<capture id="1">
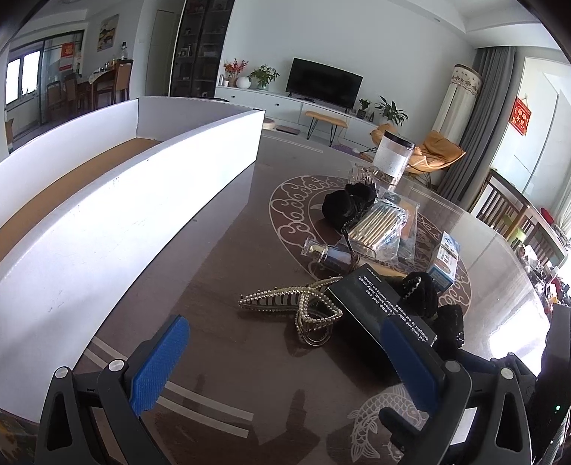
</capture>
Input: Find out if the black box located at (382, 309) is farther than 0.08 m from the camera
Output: Yes
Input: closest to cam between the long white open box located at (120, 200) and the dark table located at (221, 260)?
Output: The long white open box
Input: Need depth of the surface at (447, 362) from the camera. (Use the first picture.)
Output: ~0.062 m
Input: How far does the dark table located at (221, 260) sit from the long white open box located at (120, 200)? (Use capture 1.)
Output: ~0.118 m
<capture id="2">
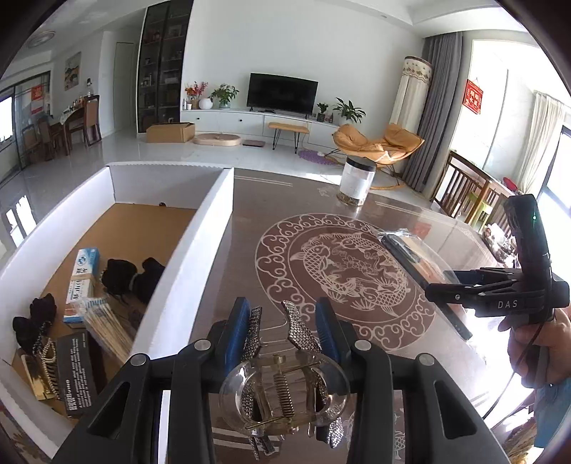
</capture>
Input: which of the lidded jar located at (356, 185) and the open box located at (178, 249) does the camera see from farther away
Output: The lidded jar
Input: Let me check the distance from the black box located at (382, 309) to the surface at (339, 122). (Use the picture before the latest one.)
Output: ~2.687 m
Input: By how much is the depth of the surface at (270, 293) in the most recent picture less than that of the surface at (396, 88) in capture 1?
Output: 1.958 m
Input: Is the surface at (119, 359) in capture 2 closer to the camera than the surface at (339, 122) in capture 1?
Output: Yes
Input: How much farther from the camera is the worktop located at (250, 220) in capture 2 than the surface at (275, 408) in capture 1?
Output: 0.314 m
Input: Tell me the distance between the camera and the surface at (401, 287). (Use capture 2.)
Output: ~0.362 m
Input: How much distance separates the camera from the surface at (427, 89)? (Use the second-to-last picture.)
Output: ~2.131 m
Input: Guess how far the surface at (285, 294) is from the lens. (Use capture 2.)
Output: ~0.318 m
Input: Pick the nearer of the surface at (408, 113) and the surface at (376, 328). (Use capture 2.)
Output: The surface at (376, 328)
